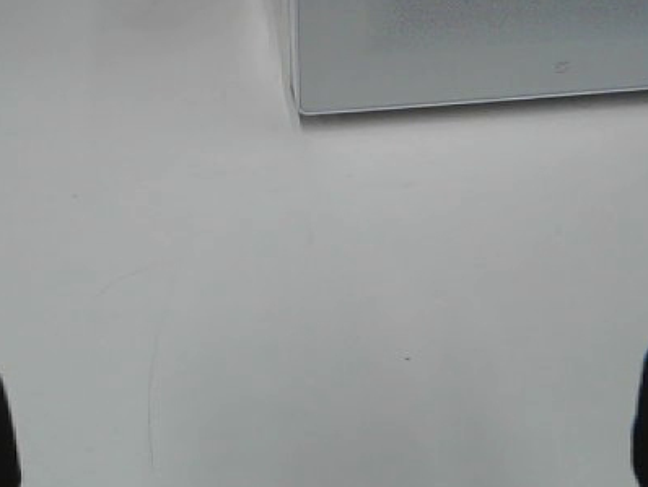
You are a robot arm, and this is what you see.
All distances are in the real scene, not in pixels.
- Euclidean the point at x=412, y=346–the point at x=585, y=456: 10 cm
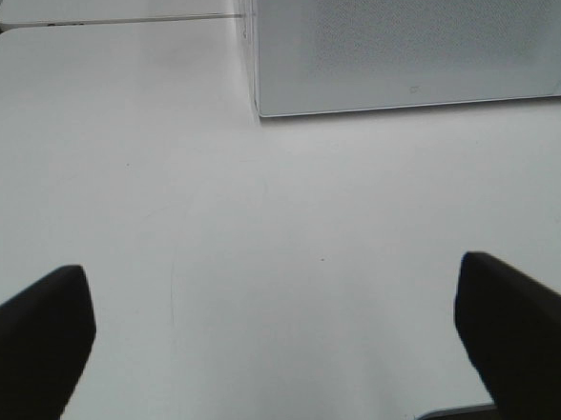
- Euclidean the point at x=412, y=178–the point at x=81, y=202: 35 cm
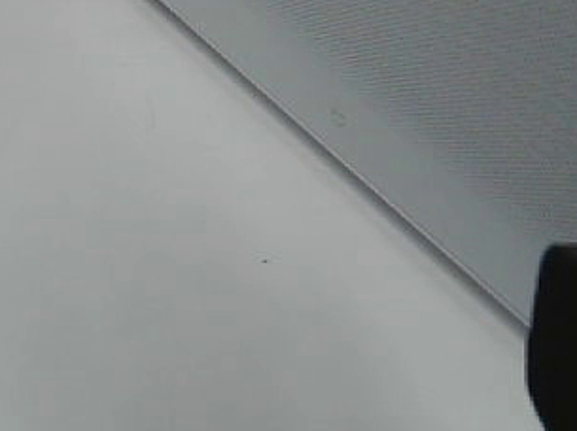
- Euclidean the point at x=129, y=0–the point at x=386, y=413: 28 cm
